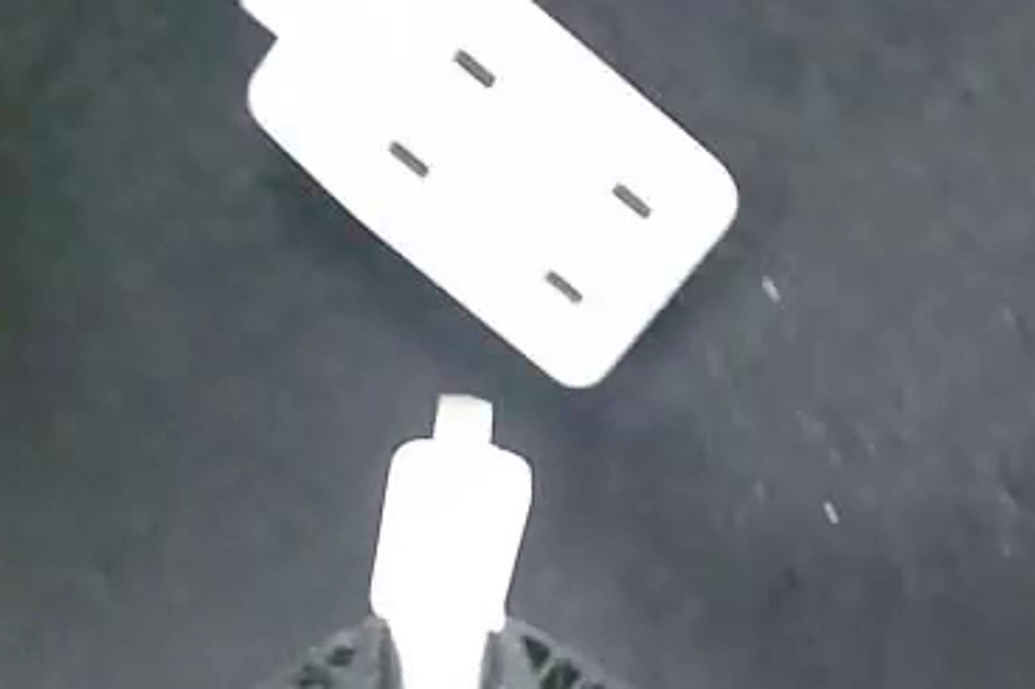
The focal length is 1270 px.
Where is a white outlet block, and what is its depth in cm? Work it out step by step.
Location: (490, 184)
Edge pixels: (378, 231), (553, 21)
Apparent size = √((553 - 378)² + (231 - 21)²) = 273 px
Real size ≈ 3.2 cm
Depth = focal length · real size / apparent size = 1270 · 3.2 / 273 = 14.9 cm
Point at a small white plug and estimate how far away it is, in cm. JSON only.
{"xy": [457, 544], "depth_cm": 14.3}
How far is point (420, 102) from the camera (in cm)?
15.1
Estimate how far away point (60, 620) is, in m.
0.179
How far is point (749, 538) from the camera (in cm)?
17.4
